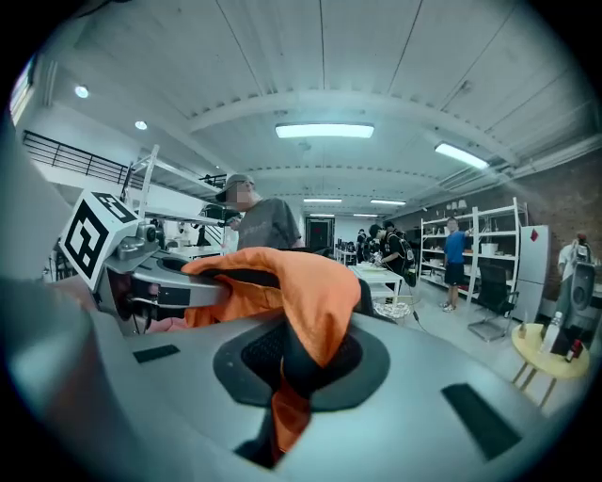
depth of point 386,313:
1.29 metres.
point 364,265 camera distance:
2.28 metres.
distance from camera to point 332,175:
3.26 metres.
depth reading for point 277,172:
3.36 metres.
d(point 280,152, point 306,194):
2.13 metres.
point 221,221 z distance from camera:
1.89 metres.
line length point 277,172 to point 386,313:
3.55 metres.
dist point 332,175 to point 364,265:
2.24 metres.
